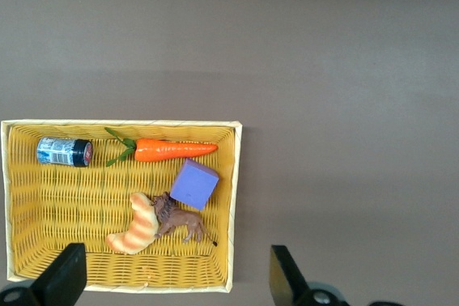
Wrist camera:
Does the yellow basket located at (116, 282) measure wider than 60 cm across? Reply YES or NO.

NO

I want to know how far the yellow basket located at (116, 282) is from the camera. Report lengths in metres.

0.538 m

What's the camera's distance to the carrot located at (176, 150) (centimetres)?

53.9 cm

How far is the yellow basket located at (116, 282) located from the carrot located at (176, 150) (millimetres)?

252 mm

